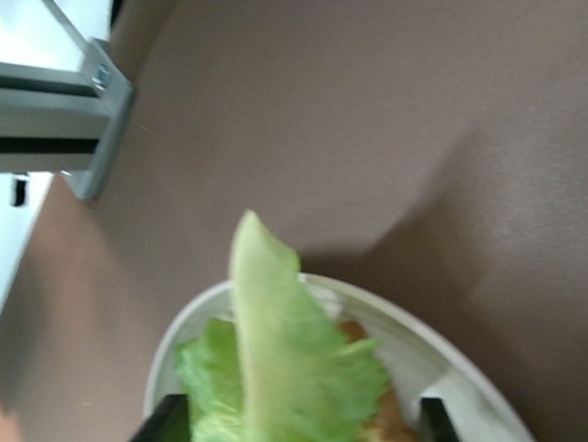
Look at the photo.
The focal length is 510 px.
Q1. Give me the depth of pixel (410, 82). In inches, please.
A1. 7.0 inches

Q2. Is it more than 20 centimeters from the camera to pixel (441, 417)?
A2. No

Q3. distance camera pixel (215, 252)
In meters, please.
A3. 0.250 meters

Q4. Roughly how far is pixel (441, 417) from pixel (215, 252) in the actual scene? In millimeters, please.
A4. 145 millimeters

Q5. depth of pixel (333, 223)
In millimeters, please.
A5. 204 millimeters

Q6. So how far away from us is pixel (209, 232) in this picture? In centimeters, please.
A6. 25.1 centimeters

